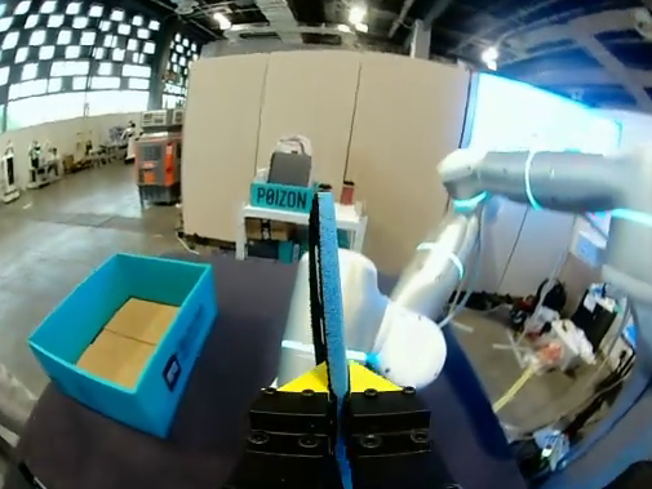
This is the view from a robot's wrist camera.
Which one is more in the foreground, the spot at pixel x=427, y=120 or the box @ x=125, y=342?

box @ x=125, y=342

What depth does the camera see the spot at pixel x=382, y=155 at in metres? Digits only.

1.87

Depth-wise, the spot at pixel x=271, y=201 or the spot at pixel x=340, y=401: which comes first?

spot at pixel x=340, y=401

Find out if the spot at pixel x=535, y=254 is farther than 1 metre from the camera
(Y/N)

Y

